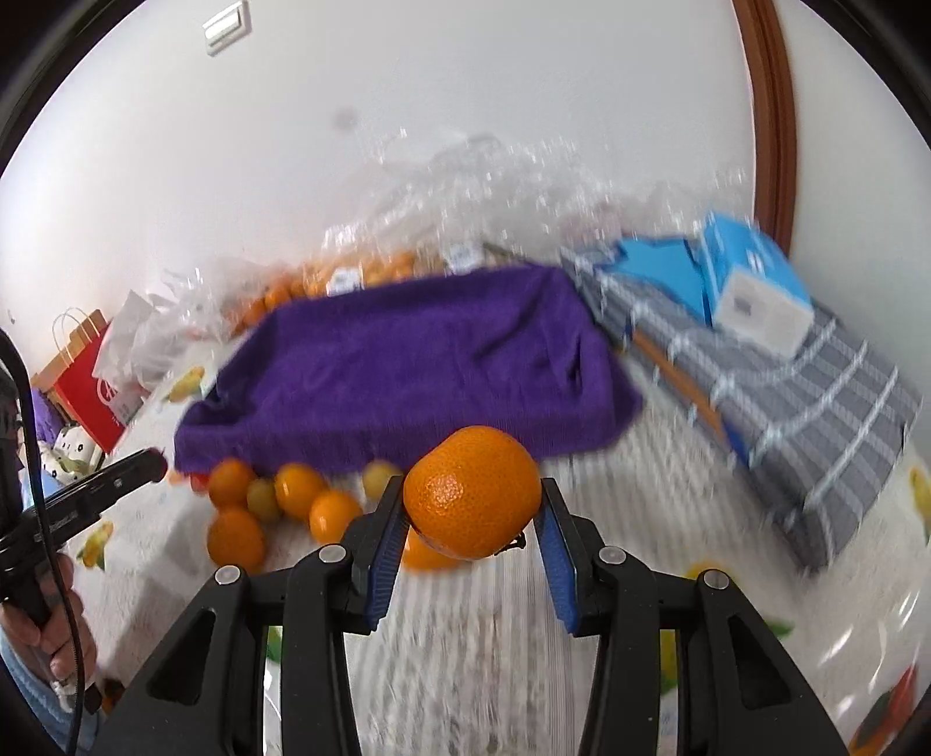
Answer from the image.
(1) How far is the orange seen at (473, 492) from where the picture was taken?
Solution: 9.4 cm
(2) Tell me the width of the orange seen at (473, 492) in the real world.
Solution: 3.9 cm
